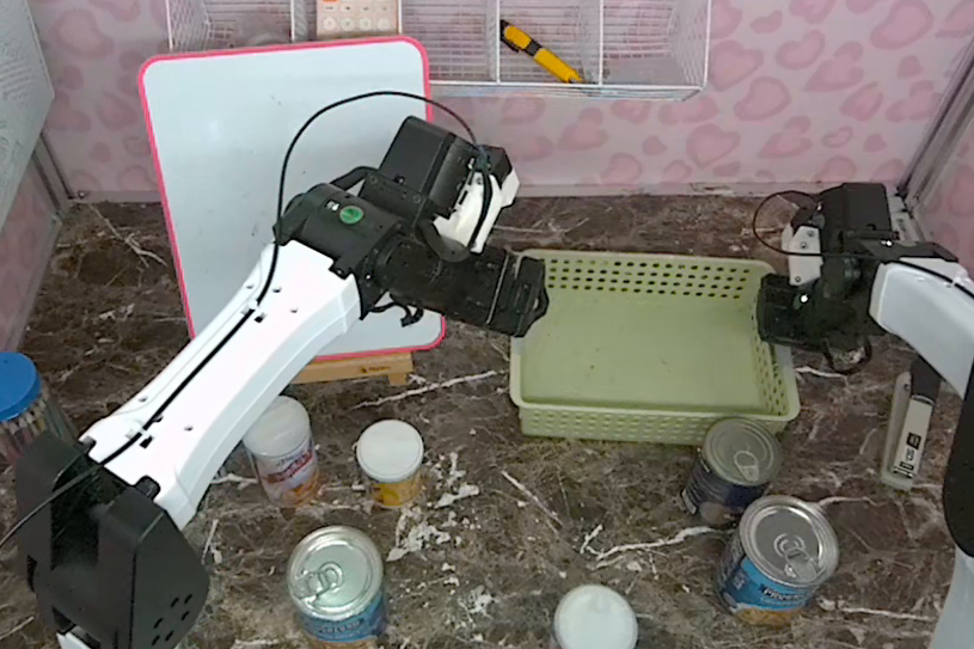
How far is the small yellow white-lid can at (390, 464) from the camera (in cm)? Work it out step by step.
Physical span ≈ 8.9 cm
Opposite edges: (390, 420), (390, 507)
Span in pixels = 507 - 420 = 87 px
Focal length ≈ 890 px
Depth = focal length · physical span / span in pixels = 890 · 8.9 / 87 = 91.0 cm
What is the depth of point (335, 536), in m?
0.806
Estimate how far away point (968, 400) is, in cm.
55.8
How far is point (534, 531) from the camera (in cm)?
92.4
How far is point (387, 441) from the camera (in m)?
0.914
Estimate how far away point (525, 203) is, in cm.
122.9
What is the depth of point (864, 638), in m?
0.851
